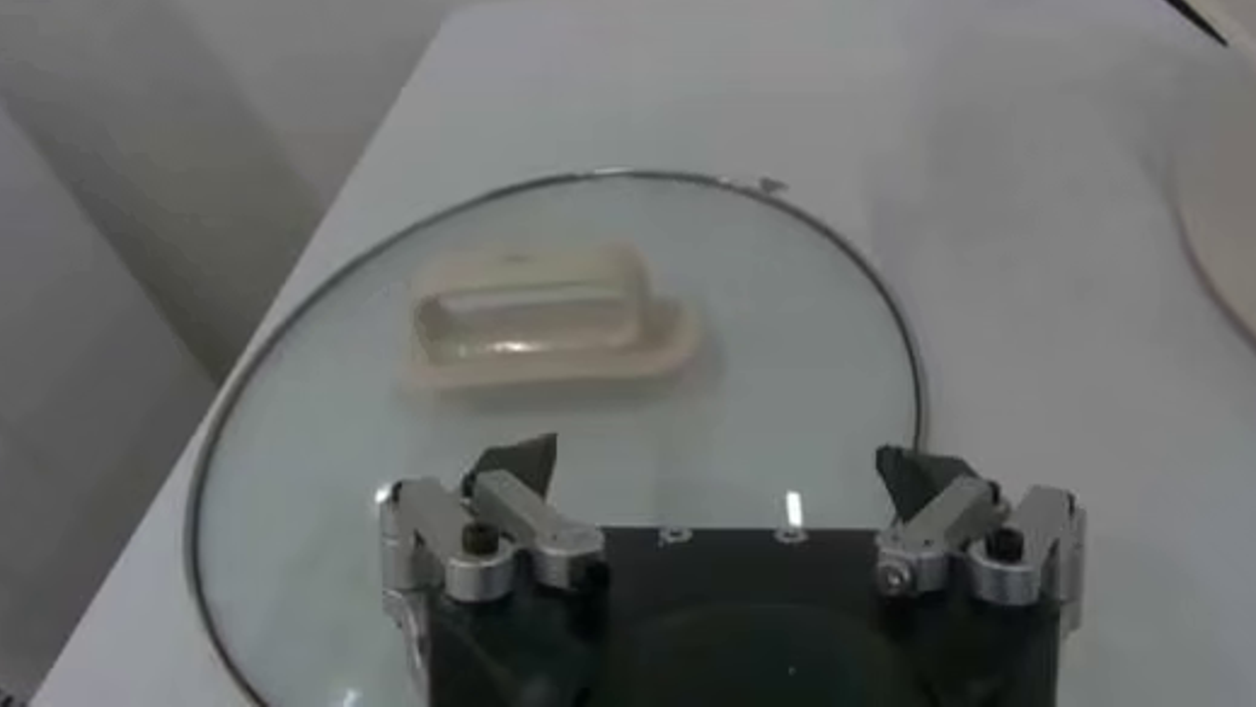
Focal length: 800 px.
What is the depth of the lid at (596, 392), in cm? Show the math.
Physical size ≈ 28.7 cm
Edge pixels: (186, 546), (882, 286)
Apparent size = sqrt((882 - 186)^2 + (546 - 286)^2) = 743 px
Depth = focal length * physical size / apparent size = 800 * 28.7 / 743 = 30.9 cm
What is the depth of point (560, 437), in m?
0.303
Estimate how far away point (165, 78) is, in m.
0.674
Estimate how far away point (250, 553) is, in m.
0.281
